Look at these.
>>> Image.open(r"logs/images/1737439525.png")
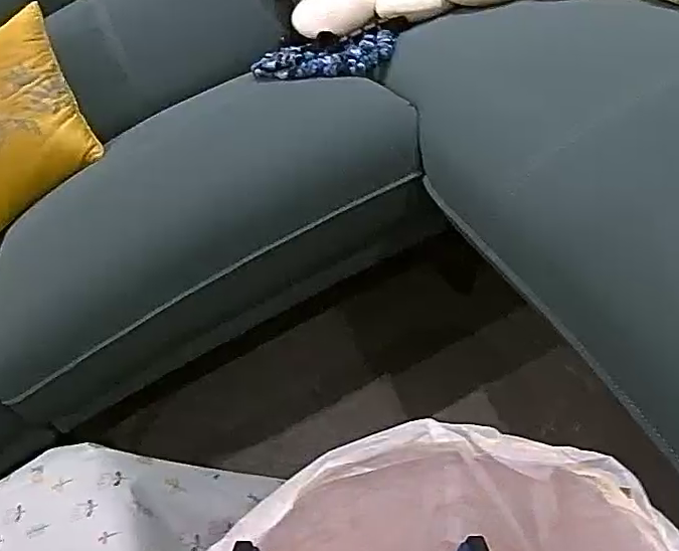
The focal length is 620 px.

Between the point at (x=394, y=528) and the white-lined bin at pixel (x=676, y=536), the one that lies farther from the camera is the point at (x=394, y=528).
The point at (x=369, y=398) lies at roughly 97.8cm from the camera.
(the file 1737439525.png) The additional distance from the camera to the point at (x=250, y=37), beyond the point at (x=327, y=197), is 37.3cm.
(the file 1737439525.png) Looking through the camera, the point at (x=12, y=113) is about 101.1cm away.
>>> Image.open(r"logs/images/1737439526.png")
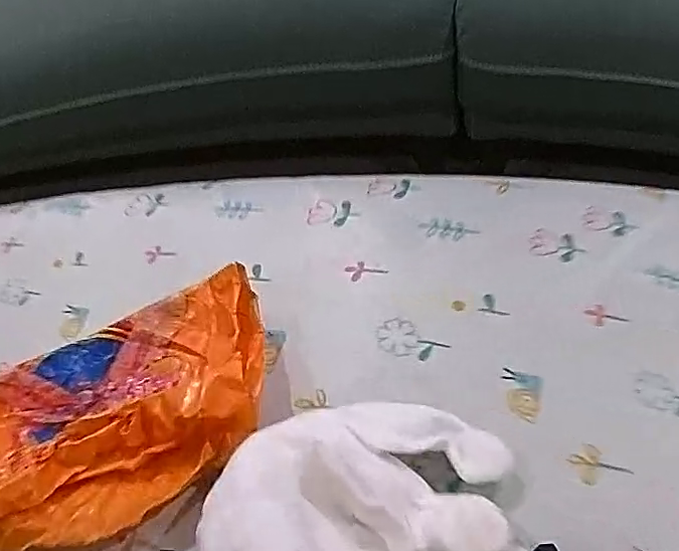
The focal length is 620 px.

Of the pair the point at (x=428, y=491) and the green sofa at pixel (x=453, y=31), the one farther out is the green sofa at pixel (x=453, y=31).
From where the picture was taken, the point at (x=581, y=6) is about 54.4cm away.
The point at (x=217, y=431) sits 19.4cm from the camera.
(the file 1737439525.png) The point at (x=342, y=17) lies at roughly 111.8cm from the camera.
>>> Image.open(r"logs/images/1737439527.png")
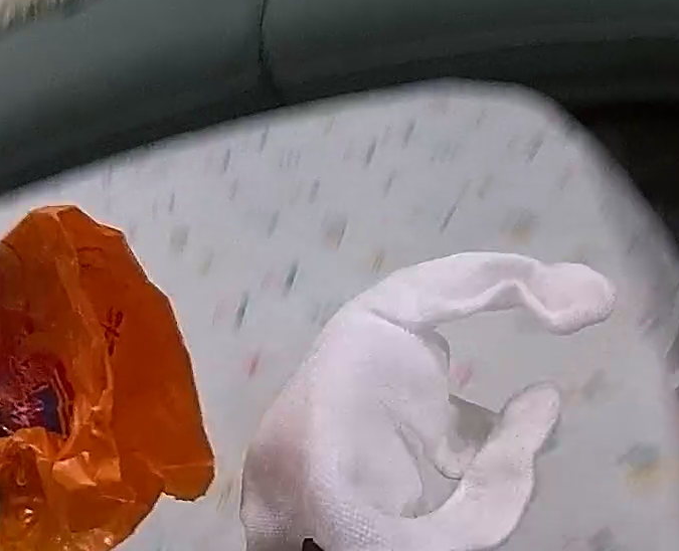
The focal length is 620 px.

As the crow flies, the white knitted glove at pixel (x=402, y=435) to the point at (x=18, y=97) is 91.7cm.
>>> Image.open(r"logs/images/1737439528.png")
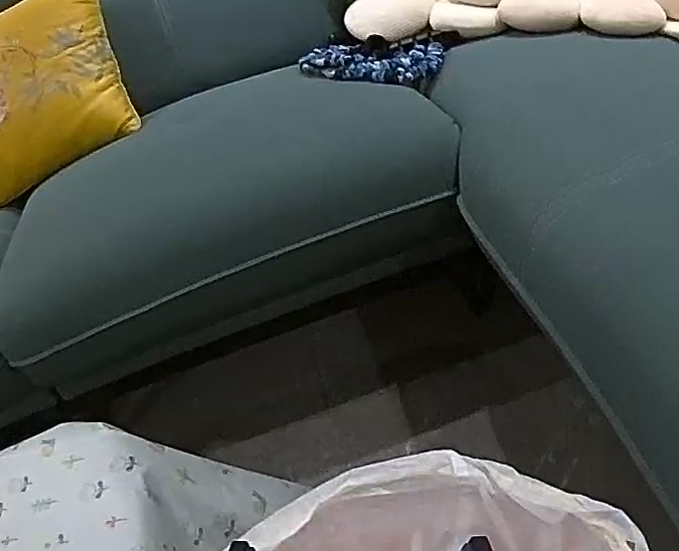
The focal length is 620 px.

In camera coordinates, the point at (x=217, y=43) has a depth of 117.7cm.
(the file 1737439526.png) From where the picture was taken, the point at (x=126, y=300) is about 26.9cm away.
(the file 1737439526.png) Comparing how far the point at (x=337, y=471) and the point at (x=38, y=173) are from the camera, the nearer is the point at (x=337, y=471).
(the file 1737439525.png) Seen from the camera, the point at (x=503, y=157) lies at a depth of 65.7cm.
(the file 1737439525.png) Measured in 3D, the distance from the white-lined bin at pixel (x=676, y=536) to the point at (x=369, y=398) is 76.1cm.
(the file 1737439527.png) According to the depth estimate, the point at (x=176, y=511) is 24.5cm from the camera.
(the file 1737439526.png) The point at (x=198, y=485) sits 20.5cm from the camera.
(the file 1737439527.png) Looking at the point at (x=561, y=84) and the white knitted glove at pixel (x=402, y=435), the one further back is the point at (x=561, y=84).
